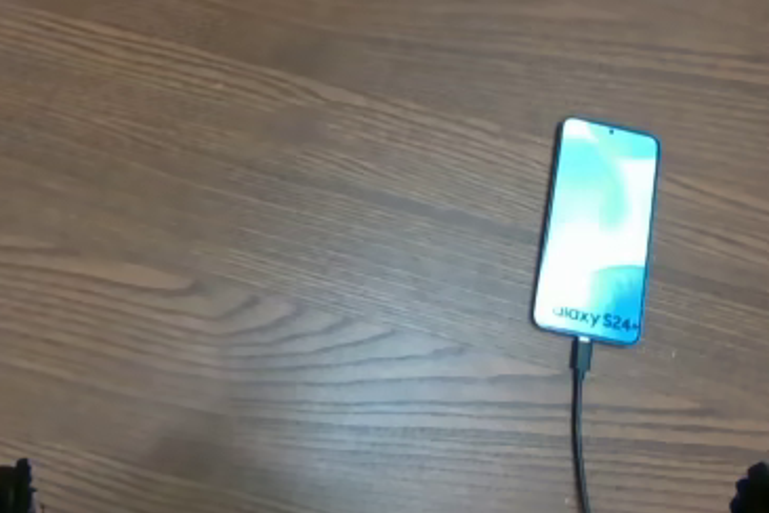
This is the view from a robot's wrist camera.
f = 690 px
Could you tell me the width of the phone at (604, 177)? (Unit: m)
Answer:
roughly 0.077 m
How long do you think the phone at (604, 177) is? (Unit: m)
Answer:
close to 0.156 m
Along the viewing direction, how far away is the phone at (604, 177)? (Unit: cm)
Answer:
The camera is 48.6 cm from the phone at (604, 177).
